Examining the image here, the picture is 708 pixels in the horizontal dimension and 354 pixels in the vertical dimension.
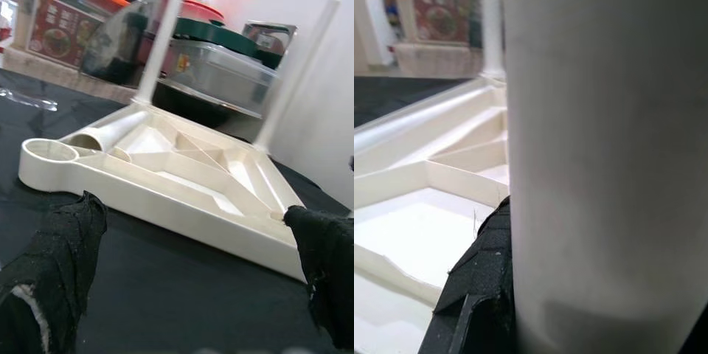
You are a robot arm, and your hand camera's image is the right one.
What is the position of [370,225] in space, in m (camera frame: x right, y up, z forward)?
(-0.110, -0.033, 0.212)

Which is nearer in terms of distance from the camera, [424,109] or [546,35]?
[546,35]

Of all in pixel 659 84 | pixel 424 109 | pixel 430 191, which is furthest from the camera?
pixel 424 109

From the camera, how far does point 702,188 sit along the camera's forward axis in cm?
4.5

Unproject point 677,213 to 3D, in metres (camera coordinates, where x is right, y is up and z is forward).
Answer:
(0.024, -0.006, 0.047)

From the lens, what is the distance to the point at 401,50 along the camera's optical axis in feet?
2.598

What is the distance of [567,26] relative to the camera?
1.62 inches

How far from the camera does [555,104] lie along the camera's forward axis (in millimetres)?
46

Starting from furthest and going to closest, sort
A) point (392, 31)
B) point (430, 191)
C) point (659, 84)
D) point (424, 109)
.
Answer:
point (392, 31)
point (424, 109)
point (430, 191)
point (659, 84)

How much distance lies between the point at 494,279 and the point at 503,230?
0.050 ft

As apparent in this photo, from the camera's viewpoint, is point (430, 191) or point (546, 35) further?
point (430, 191)

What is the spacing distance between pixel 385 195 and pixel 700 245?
23.4 cm

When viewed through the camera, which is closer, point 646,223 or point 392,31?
point 646,223

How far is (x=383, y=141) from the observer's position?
0.283 metres

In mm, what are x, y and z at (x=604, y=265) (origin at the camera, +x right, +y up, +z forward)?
(14, -16, 54)

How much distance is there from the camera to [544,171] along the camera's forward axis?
0.167 feet

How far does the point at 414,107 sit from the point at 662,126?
0.337 meters

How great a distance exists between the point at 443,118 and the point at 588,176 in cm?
31.3

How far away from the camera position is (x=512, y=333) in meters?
0.062

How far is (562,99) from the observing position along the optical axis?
45 millimetres

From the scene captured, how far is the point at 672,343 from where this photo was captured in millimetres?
61

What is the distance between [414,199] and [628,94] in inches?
8.84
